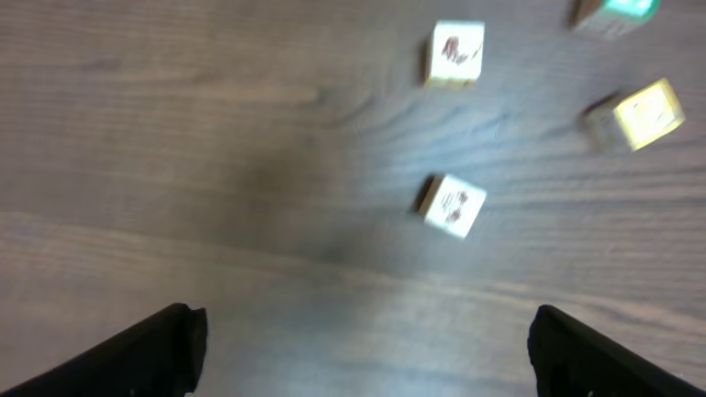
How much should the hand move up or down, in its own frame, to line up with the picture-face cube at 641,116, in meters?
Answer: up: 0.023 meters
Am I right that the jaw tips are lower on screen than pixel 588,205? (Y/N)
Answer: Y
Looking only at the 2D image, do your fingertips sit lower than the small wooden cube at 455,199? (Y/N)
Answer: Y
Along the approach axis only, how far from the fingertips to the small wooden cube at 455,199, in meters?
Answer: 0.130 meters
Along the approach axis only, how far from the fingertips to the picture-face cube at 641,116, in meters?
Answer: 0.144 meters
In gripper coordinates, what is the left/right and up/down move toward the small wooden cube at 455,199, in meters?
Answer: right: 0.063 meters, down: 0.026 meters
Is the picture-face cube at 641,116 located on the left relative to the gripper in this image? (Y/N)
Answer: N
